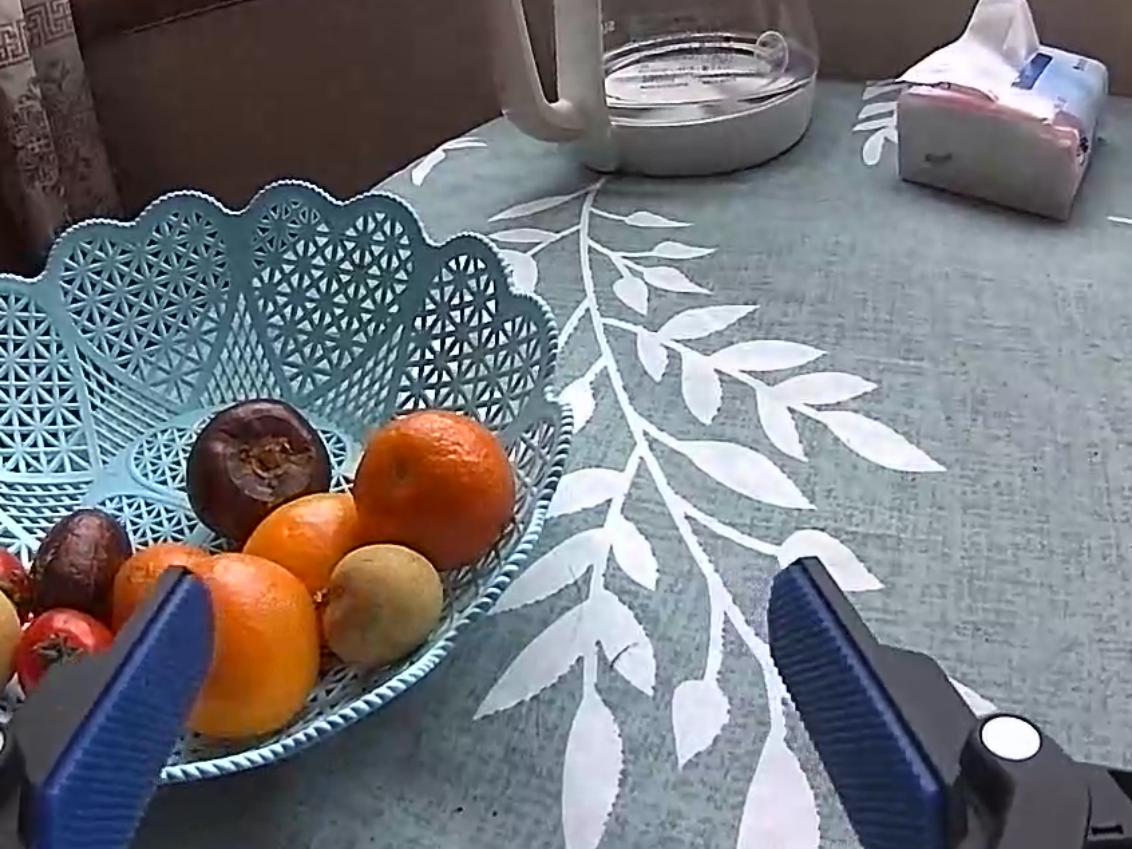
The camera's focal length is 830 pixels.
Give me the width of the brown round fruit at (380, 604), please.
2.7 centimeters
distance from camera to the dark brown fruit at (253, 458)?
22.7 centimeters
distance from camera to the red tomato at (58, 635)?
16.3 centimeters
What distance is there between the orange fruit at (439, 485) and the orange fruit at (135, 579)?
8.0 centimeters
